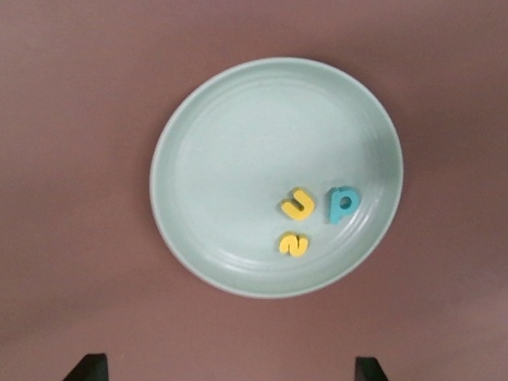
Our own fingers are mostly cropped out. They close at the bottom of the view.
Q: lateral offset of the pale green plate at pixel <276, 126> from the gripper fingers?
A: It's 2.3 cm to the right.
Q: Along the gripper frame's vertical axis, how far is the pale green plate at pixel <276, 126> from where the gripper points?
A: It's 10.7 cm up in the gripper's frame.
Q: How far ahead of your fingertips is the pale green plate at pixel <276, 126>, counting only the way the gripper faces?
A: I'd say 17.8 cm.
